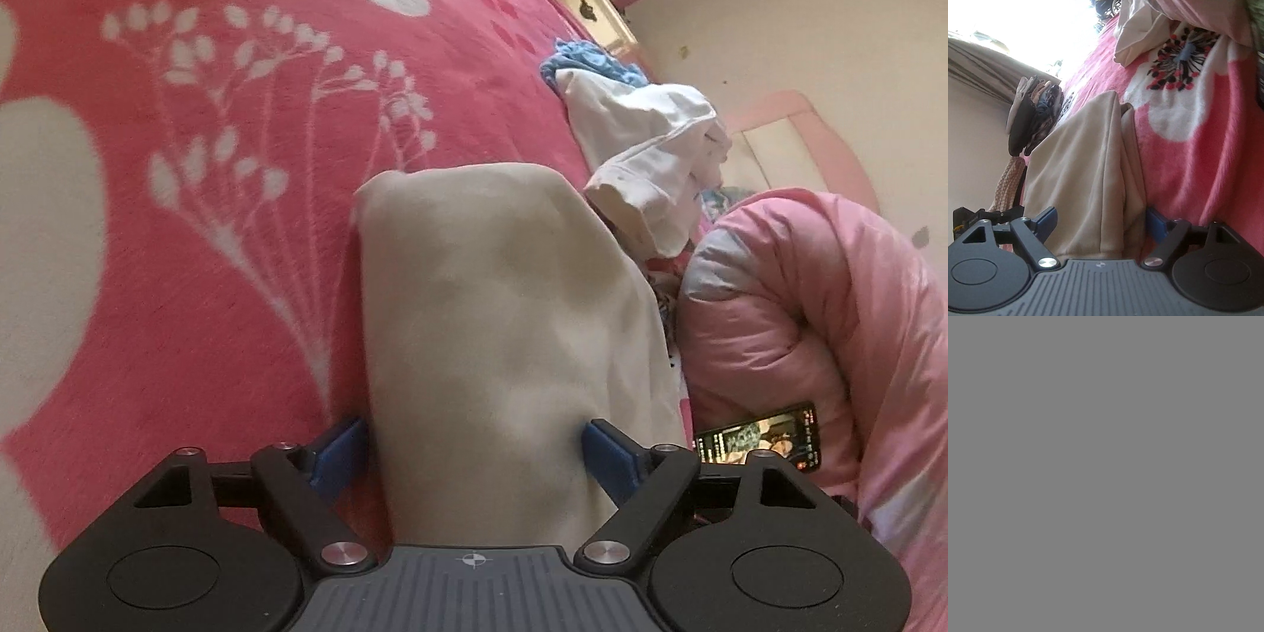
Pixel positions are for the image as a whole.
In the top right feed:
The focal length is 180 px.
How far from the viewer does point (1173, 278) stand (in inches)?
1.82

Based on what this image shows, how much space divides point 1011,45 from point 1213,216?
311.7 cm

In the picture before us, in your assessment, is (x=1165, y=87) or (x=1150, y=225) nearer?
(x=1150, y=225)

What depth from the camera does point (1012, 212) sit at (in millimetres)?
232

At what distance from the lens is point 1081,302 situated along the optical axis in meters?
0.037

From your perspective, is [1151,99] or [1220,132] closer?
[1220,132]

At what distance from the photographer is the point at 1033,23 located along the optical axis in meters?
2.114

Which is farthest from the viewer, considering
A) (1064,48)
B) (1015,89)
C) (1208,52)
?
(1064,48)

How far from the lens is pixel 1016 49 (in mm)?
2121

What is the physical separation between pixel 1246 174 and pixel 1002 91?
2099 mm

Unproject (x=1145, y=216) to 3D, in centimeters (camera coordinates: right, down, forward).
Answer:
(2.8, 4.1, 12.0)

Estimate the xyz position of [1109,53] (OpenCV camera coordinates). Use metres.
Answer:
(0.012, -0.306, 0.469)

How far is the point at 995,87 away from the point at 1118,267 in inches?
82.94

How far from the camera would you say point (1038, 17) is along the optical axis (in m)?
2.088

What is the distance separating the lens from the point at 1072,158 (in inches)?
7.07

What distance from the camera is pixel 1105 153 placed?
14.4cm

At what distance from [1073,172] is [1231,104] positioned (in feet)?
0.492
